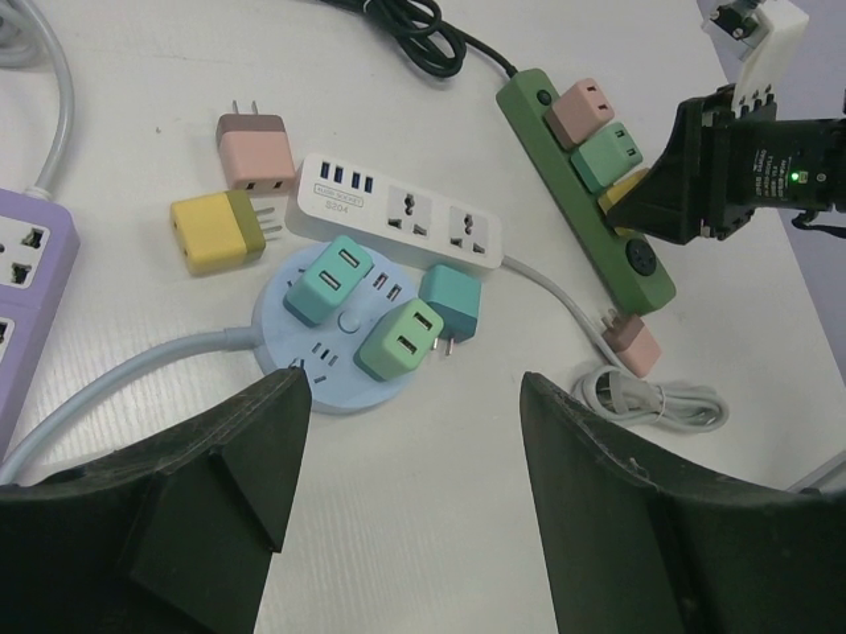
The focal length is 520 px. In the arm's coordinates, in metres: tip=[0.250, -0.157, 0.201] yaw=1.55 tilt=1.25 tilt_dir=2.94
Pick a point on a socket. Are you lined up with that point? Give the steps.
Socket: pixel (403, 221)
Where the gripper would land, going straight down: (272, 433)
Offset right in the picture ~ 0.068 m
Offset up in the picture ~ 0.145 m
Picture right, in the arm's axes = (cos(yaw), sin(yaw)) = (cos(1.55), sin(1.55)) = (0.021, 1.000)
Picture up, in the arm's axes = (-sin(yaw), cos(yaw)) = (-1.000, 0.021)
Move = offset right * picture right + offset up * picture up = 0.068 * (0.021, 1.000) + 0.145 * (-1.000, 0.021) = (-0.144, 0.071) m
New position = tip + move = (0.250, -0.157) + (-0.144, 0.071) = (0.106, -0.086) m
Distance to move = sqrt((-0.144)**2 + 0.071**2) = 0.161 m
Lined up (within 0.02 m)? 0.161 >= 0.02, so no
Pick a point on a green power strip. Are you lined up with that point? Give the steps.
Green power strip: pixel (639, 293)
Where the gripper would land, going straight down: (272, 433)
Offset right in the picture ~ 0.293 m
Offset up in the picture ~ 0.134 m
Picture right, in the arm's axes = (cos(yaw), sin(yaw)) = (cos(1.55), sin(1.55)) = (0.021, 1.000)
Picture up, in the arm's axes = (-sin(yaw), cos(yaw)) = (-1.000, 0.021)
Move = offset right * picture right + offset up * picture up = 0.293 * (0.021, 1.000) + 0.134 * (-1.000, 0.021) = (-0.128, 0.296) m
New position = tip + move = (0.250, -0.157) + (-0.128, 0.296) = (0.122, 0.139) m
Distance to move = sqrt((-0.128)**2 + 0.296**2) = 0.322 m
Lined up (within 0.02 m)? 0.322 >= 0.02, so no
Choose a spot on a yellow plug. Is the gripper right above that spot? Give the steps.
Yellow plug: pixel (218, 230)
Where the gripper would land, going straight down: (272, 433)
Offset right in the picture ~ -0.048 m
Offset up in the picture ~ 0.111 m
Picture right, in the arm's axes = (cos(yaw), sin(yaw)) = (cos(1.55), sin(1.55)) = (0.021, 1.000)
Picture up, in the arm's axes = (-sin(yaw), cos(yaw)) = (-1.000, 0.021)
Move = offset right * picture right + offset up * picture up = -0.048 * (0.021, 1.000) + 0.111 * (-1.000, 0.021) = (-0.112, -0.046) m
New position = tip + move = (0.250, -0.157) + (-0.112, -0.046) = (0.138, -0.203) m
Distance to move = sqrt((-0.112)**2 + (-0.046)**2) = 0.121 m
Lined up (within 0.02 m)? 0.121 >= 0.02, so no
